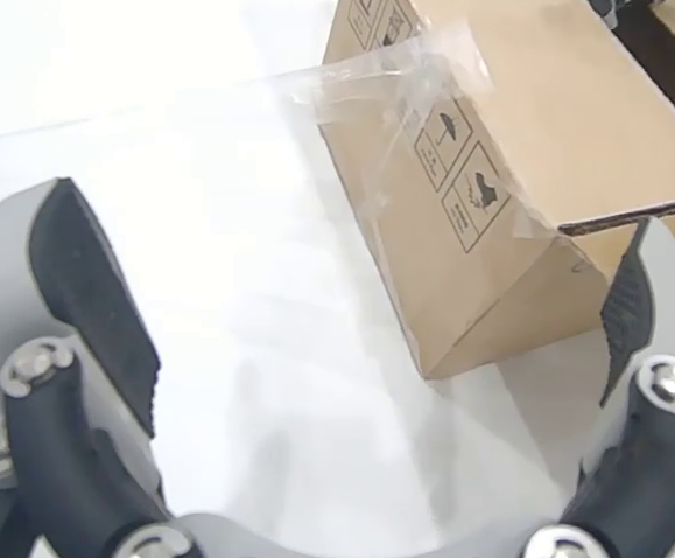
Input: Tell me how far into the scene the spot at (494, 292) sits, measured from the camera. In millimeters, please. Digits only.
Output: 261
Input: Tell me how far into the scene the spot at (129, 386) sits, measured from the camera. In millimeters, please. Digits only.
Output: 98
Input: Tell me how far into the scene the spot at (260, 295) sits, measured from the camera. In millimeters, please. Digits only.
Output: 354
